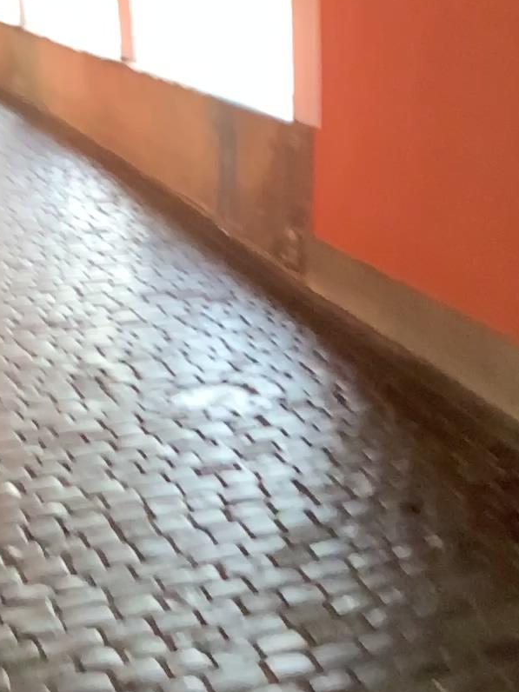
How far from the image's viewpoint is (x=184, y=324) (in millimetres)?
5048

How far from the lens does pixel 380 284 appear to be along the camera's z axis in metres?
4.88

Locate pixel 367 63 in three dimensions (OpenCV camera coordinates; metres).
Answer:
(0.37, -0.97, 4.78)

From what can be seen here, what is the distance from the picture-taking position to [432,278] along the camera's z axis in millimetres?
4509

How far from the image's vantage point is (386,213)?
4.79m

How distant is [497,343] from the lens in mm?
4098

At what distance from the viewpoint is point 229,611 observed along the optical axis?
2.97 metres

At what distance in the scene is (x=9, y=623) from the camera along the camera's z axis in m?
2.97

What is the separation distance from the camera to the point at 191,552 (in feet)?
10.7

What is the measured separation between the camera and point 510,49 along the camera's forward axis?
3832 mm
